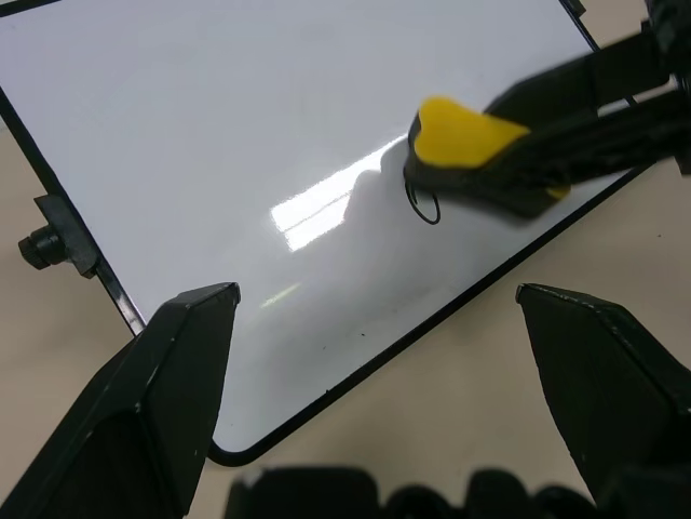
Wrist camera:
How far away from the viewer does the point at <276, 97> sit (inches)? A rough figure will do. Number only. 8
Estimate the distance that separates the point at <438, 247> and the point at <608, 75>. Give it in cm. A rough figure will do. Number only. 10
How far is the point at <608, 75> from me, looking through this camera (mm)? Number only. 165
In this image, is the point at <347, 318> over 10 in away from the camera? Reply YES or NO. NO.
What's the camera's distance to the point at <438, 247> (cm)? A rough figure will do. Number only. 20
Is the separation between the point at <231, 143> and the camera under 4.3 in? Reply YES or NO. NO.
